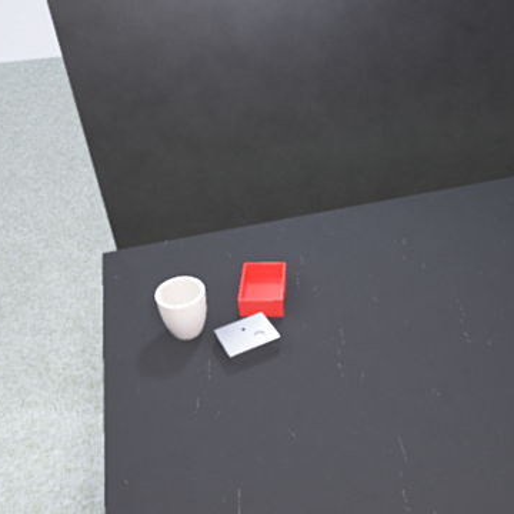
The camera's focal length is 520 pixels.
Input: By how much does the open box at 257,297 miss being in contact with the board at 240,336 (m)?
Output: 0.012
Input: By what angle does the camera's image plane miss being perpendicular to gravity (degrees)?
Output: 54
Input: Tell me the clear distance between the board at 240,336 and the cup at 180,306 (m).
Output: 0.018
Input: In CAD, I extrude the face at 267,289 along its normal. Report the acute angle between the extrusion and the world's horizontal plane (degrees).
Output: 90
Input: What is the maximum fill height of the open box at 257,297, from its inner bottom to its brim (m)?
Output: 0.023
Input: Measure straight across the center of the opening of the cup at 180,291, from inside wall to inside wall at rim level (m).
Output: 0.047
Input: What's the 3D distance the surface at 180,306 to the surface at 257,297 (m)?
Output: 0.121
